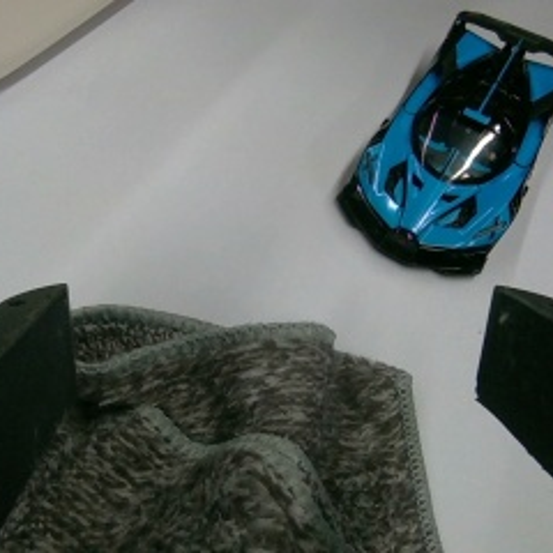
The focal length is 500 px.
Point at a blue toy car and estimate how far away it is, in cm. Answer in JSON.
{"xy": [434, 190], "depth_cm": 20.6}
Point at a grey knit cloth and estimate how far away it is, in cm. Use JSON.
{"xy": [238, 448], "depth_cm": 12.5}
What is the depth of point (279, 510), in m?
0.110
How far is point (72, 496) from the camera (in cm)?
13.2
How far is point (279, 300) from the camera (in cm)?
19.8
